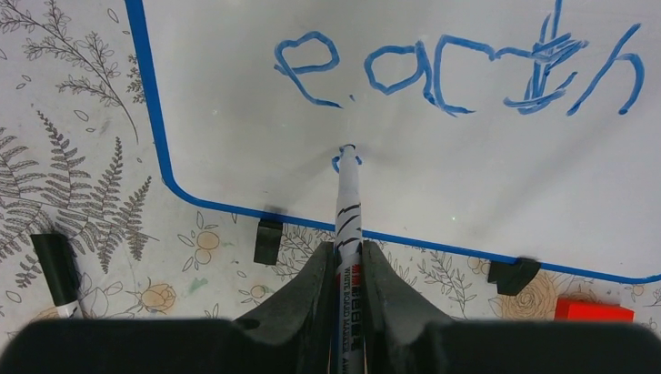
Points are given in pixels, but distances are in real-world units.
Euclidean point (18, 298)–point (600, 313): 360mm
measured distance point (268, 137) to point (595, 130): 141mm
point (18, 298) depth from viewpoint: 227mm
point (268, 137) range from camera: 180mm
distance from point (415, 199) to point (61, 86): 207mm
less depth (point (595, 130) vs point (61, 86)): point (595, 130)
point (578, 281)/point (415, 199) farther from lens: point (578, 281)
